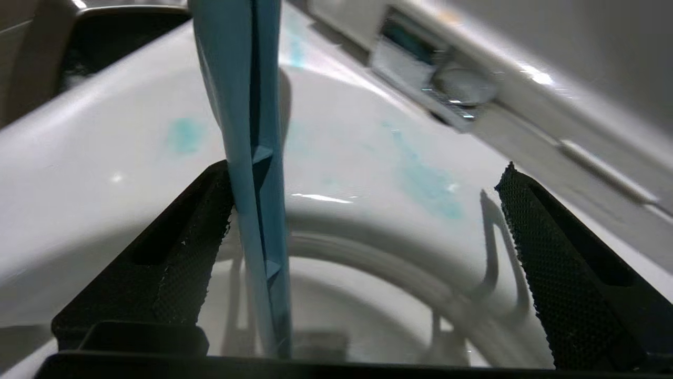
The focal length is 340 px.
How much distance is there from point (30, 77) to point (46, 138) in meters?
0.24

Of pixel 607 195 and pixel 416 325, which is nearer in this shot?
pixel 607 195

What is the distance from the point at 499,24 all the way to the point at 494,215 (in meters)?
0.07

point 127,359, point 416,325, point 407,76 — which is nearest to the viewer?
point 127,359

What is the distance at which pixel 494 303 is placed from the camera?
0.448 ft

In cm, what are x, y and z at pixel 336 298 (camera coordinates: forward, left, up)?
(19.9, 0.1, -6.5)

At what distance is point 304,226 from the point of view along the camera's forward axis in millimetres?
153

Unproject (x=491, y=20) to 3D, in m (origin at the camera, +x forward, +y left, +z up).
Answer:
(0.120, -0.055, 0.060)

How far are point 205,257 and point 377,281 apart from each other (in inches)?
4.41

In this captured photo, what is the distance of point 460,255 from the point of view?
135 mm

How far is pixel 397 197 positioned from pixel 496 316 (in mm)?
65

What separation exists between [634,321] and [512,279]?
6.6 centimetres

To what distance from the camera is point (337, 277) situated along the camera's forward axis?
0.622 ft

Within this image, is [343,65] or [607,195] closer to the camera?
[607,195]

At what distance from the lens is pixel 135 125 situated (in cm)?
14.4

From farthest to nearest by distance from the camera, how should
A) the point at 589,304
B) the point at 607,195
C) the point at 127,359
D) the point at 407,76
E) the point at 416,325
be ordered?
the point at 416,325 > the point at 407,76 > the point at 607,195 > the point at 589,304 > the point at 127,359

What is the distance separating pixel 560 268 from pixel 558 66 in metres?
0.07

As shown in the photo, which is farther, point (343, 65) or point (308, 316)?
point (308, 316)

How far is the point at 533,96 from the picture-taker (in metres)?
0.12

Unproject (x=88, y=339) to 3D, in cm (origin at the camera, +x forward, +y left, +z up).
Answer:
(5.8, 4.3, -2.6)

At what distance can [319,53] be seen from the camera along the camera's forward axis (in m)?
0.17

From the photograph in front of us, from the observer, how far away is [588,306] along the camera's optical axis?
7.5 centimetres

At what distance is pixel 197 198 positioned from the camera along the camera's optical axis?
0.10 m
